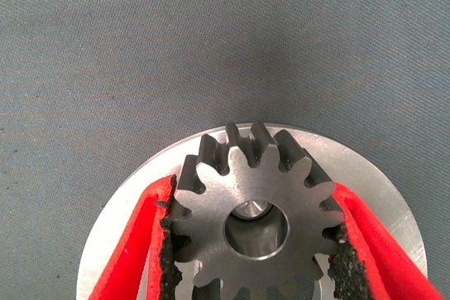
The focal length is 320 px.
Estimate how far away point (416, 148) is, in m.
0.133
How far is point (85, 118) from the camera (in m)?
0.122
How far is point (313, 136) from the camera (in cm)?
12.4
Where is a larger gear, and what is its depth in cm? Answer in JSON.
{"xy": [256, 210], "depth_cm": 8.5}
